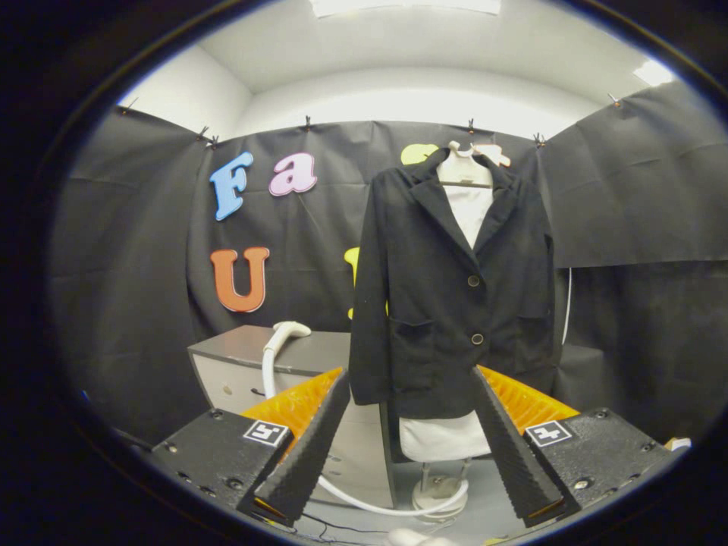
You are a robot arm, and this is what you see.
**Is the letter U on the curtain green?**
No, the letter U is orange-red.

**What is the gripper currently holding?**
Nothing; its jaws are empty.

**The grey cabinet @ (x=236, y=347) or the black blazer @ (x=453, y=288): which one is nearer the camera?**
The black blazer

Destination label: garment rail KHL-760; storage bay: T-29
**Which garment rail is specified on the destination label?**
The specified garment rail is KHL-760.

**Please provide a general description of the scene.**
A dark blazer hangs on a stand over a white garment in an area enclosed by black curtains. Colourful letters are attached to the curtain behind it, and a grey cabinet stands to the left with a white hand-held device and hose on top. The two jaws of a gripper extend into the foreground.

